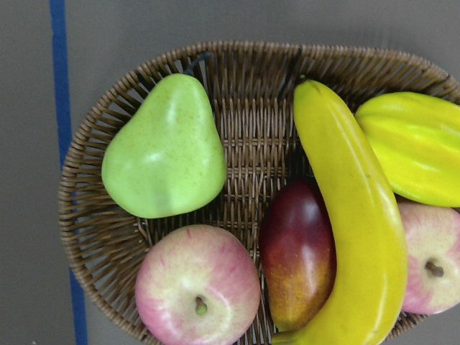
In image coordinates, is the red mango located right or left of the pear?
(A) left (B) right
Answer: B
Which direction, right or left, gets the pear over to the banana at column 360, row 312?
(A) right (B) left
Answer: A
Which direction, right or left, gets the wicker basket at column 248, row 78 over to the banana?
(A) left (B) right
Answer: B
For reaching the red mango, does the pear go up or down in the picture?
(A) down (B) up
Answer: A
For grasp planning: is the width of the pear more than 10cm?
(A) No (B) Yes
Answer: A
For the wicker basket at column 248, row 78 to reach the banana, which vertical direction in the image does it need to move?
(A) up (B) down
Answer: B
